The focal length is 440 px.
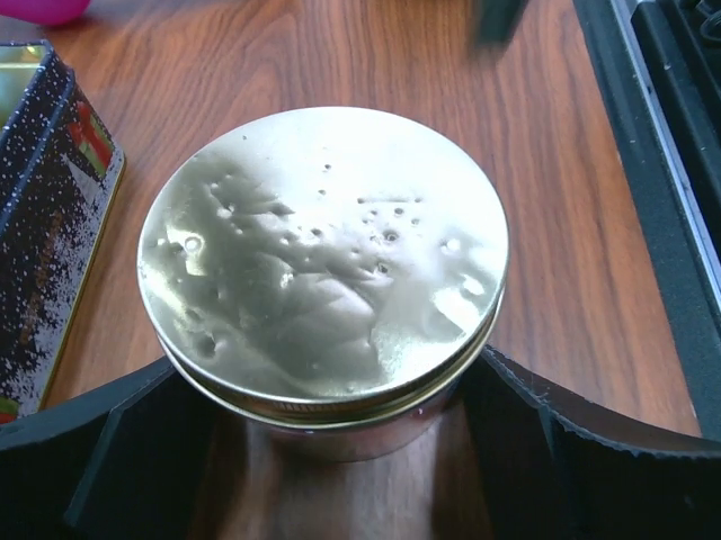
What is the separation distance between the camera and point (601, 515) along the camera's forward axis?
6.4cm

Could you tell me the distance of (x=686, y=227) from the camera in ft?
0.62

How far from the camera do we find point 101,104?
22.3cm

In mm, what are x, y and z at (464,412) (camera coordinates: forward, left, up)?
(144, -32, -46)

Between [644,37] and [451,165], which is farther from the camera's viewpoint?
[644,37]

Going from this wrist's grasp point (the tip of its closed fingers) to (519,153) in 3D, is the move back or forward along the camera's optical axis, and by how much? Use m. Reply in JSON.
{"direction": "forward", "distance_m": 0.054}

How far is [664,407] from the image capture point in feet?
0.47

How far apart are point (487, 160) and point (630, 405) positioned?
0.380 feet

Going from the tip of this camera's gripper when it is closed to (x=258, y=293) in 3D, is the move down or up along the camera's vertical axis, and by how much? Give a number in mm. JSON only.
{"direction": "up", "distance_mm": 20}

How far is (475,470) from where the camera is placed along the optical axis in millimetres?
136

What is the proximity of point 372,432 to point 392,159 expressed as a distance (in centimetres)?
6.5

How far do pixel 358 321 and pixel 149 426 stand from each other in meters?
0.05

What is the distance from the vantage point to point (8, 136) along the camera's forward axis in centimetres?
13.5

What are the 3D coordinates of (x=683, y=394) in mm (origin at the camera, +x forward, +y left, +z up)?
(147, -107, -41)

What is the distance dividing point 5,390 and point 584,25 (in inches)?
13.77

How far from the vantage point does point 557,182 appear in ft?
0.64

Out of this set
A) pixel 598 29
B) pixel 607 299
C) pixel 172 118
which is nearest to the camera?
pixel 607 299

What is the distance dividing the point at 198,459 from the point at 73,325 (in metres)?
0.08

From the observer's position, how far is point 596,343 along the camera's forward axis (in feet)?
0.51

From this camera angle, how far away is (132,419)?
3.42 inches

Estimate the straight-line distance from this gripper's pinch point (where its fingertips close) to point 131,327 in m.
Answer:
0.08

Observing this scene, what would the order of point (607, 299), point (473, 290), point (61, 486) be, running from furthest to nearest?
point (607, 299)
point (473, 290)
point (61, 486)

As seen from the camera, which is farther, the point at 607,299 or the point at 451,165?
the point at 607,299

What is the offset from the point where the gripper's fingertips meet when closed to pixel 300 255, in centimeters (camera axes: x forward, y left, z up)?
(-5.4, 0.6, 2.8)

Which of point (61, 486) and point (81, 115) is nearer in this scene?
point (61, 486)

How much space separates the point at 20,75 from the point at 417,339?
0.19 m

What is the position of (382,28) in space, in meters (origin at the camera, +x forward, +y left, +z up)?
(0.253, -0.009, 0.143)
